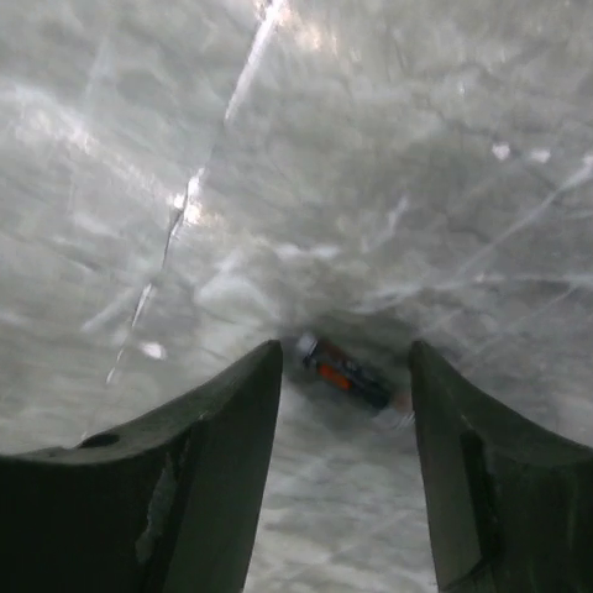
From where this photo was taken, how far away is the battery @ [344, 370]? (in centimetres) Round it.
15
